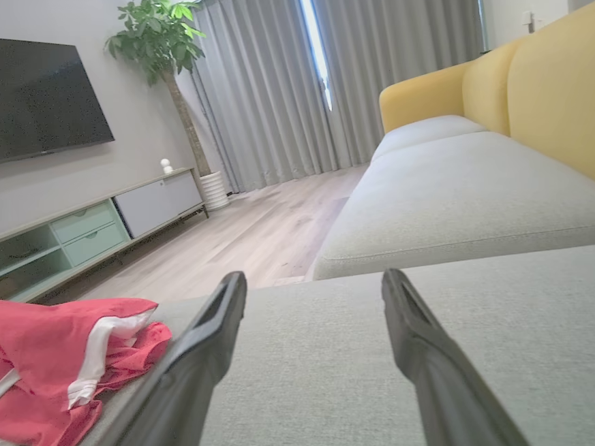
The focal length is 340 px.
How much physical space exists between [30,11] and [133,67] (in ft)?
2.844

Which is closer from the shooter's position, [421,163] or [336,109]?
[421,163]

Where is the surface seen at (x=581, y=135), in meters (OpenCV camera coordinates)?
(0.629, -0.196, 0.724)

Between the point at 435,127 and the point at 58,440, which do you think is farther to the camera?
the point at 435,127

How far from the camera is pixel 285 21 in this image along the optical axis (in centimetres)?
351.3

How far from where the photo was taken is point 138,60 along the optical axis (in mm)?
3266

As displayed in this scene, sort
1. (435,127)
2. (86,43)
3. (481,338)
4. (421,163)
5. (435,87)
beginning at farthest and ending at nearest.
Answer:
1. (86,43)
2. (435,87)
3. (435,127)
4. (421,163)
5. (481,338)

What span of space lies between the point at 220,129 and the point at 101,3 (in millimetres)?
1525

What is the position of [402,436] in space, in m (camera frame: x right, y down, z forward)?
(0.067, 0.136, 0.200)

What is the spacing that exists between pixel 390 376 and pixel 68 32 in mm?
3448

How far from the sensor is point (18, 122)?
2.139 meters

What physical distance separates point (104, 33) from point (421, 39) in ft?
9.178

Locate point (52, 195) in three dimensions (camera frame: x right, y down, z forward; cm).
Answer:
(-165.0, -18.2, 232.2)

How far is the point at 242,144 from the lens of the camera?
4059 millimetres

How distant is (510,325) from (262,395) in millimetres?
216

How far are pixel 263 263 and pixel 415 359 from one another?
5.329 feet

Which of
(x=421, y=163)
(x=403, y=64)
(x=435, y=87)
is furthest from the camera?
(x=403, y=64)

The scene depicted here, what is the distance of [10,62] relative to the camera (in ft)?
7.132

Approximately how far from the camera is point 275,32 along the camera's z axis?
140.73 inches

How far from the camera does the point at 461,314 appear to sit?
296 mm

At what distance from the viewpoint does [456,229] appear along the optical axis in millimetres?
571

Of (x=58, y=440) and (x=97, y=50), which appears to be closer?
(x=58, y=440)

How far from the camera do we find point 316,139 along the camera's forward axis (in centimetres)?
379.5
